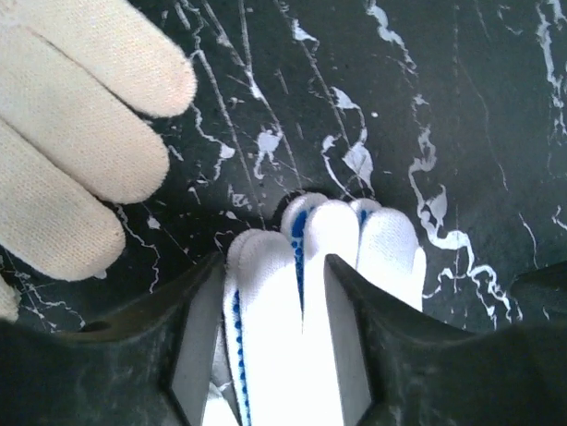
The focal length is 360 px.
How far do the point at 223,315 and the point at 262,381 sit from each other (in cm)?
3.4

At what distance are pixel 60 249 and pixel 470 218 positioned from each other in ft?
0.693

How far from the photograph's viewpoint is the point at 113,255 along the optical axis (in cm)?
12.7

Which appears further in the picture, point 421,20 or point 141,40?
point 421,20

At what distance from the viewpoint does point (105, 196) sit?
12.5 cm

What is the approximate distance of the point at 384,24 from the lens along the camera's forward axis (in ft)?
0.541

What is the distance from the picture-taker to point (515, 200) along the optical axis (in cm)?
23.3

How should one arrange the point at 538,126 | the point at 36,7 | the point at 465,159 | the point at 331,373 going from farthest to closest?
the point at 538,126, the point at 465,159, the point at 331,373, the point at 36,7

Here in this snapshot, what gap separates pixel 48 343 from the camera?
0.135ft

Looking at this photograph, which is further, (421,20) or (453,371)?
(421,20)

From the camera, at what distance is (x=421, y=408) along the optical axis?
5.9 centimetres

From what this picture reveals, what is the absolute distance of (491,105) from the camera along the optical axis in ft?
0.675

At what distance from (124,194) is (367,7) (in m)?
0.130

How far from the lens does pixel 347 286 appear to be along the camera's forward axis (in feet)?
0.348

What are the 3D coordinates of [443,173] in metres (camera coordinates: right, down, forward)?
(0.088, -0.022, 0.200)

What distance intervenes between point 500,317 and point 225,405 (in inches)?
7.89

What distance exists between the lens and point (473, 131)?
0.203 m

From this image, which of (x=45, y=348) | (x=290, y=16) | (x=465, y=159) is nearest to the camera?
(x=45, y=348)

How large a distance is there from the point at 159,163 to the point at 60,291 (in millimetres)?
59

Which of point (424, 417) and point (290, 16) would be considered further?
point (290, 16)

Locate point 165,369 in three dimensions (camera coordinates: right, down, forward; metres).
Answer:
(-0.025, 0.033, 0.074)

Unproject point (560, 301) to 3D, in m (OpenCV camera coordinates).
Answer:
(0.117, 0.038, 0.154)

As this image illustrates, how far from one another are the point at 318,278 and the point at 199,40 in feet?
0.350
